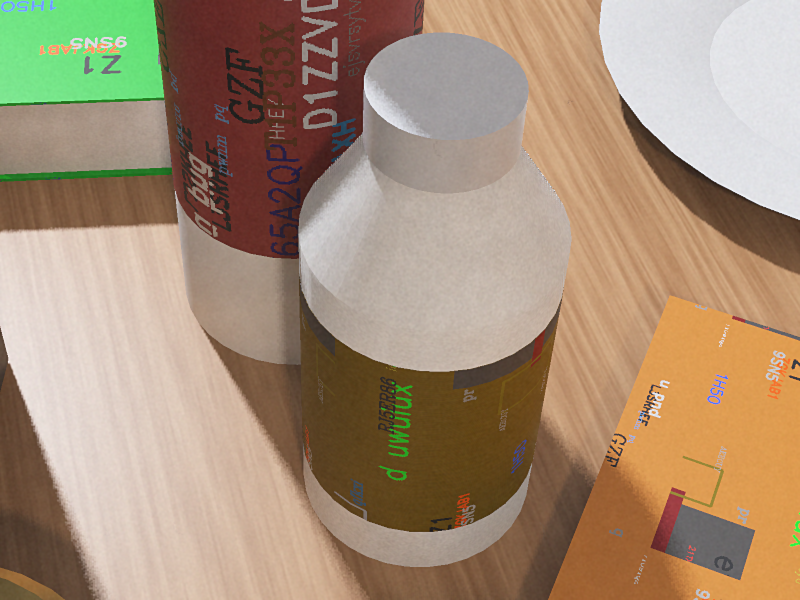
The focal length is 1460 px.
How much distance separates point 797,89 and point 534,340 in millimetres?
200

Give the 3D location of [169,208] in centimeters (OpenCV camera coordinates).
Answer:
(-6.5, -2.6, 41.2)

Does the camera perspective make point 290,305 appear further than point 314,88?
Yes

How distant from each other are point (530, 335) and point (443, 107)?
0.172 ft

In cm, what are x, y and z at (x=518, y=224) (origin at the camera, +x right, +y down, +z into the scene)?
(2.2, -1.4, 27.5)

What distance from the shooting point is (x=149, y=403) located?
14.41 inches

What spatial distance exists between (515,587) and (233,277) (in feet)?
0.33

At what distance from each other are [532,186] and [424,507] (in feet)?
0.26

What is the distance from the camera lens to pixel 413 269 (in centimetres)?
27.1

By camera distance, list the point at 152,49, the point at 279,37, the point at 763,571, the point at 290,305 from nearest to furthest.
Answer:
the point at 279,37, the point at 763,571, the point at 290,305, the point at 152,49

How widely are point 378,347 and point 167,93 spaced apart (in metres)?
0.09

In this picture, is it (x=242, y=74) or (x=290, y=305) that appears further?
(x=290, y=305)

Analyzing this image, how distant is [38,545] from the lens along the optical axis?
33.8 centimetres

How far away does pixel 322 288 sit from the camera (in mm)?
282

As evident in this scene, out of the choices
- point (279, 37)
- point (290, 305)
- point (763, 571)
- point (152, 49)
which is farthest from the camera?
point (152, 49)

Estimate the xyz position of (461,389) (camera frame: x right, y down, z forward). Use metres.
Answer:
(0.012, 0.018, 0.289)

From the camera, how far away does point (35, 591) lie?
291mm

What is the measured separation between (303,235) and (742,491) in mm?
124

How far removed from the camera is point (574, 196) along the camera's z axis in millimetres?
421

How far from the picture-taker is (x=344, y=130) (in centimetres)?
32.0

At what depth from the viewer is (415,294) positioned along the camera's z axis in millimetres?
273

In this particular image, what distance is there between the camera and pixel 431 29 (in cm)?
47.0

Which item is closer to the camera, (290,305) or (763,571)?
(763,571)
